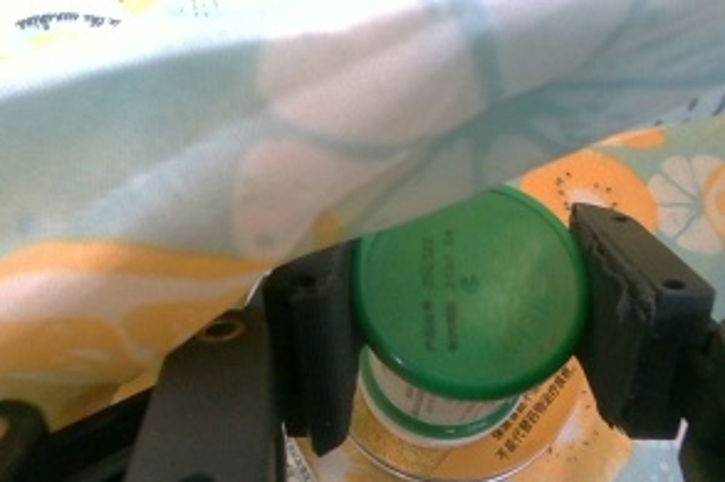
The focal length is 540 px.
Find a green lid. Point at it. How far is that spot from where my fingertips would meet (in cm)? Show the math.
Where the fingertips would meet: pixel (451, 273), depth ≈ 10.8 cm
Green lid: pixel (468, 285), depth ≈ 8.1 cm
Ahead = object depth − fingertip depth = 8.1 − 10.8 = -2.7 cm
Right of the fingertips ≈ 0.1 cm
Down from the fingertips ≈ 0.3 cm
Distance = √(ahead² + right² + down²) = √((-2.7)² + 0.1² + 0.3²) = 2.7 cm
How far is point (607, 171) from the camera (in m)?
0.193
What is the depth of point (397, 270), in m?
0.081
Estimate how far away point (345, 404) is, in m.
0.086
